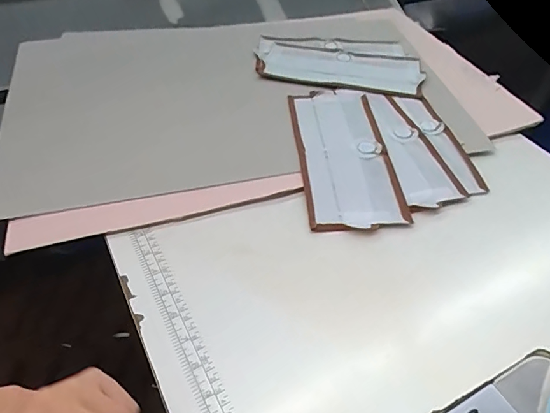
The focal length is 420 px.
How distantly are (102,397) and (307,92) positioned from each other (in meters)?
0.458

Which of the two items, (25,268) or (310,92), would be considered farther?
(25,268)

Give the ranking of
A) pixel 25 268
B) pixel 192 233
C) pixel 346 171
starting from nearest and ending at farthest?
pixel 192 233 < pixel 346 171 < pixel 25 268

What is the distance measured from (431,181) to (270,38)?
14.92 inches

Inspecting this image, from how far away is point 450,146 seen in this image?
0.522 m

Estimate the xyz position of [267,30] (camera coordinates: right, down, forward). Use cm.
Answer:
(-1.3, -29.5, 71.5)

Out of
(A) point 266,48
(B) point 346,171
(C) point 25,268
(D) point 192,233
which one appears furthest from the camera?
(C) point 25,268

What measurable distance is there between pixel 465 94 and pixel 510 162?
0.130 meters

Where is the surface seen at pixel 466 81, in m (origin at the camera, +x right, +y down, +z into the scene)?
(0.277, -0.181, 0.615)

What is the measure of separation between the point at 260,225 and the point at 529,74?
4.445 feet

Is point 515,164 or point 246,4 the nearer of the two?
point 515,164

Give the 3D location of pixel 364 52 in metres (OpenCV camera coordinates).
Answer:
(0.144, -0.248, 0.684)

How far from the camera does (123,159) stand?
0.790 metres

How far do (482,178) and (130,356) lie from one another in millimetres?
513

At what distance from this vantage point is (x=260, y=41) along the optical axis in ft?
2.269

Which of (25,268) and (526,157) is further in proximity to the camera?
(25,268)

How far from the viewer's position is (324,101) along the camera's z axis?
58.5 cm

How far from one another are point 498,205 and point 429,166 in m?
0.085

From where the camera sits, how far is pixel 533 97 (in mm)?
1401

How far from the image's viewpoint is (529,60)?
1381 mm

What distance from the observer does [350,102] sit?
58.2 centimetres

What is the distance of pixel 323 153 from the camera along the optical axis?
50.4 cm

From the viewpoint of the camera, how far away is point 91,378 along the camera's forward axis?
0.277m
